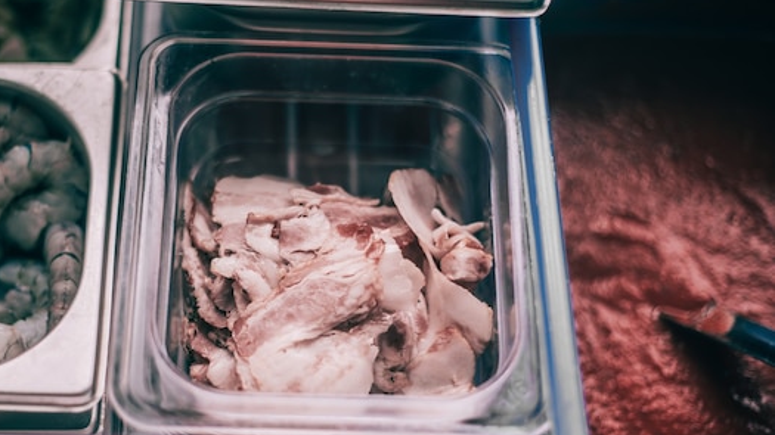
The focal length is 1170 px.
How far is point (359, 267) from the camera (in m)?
0.432
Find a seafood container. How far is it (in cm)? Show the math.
Position in the image: (346, 151)
Endpoints: (115, 292), (538, 101)
Span in pixels = √((538 − 115)² + (292 − 101)²) = 464 px
Physical span ≈ 18.6 cm
Distance from the camera = focal length × physical span ÷ span in pixels = 1170 × 18.6 ÷ 464 = 46.9 cm
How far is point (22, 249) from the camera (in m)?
0.468
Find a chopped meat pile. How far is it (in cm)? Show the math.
Position in the image: (332, 288)
Endpoints: (185, 273), (492, 311)
Span in pixels = √((492 − 185)² + (311 − 273)²) = 309 px
Physical span ≈ 11.7 cm
Distance from the camera = focal length × physical span ÷ span in pixels = 1170 × 11.7 ÷ 309 = 44.3 cm
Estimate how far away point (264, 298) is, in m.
0.436
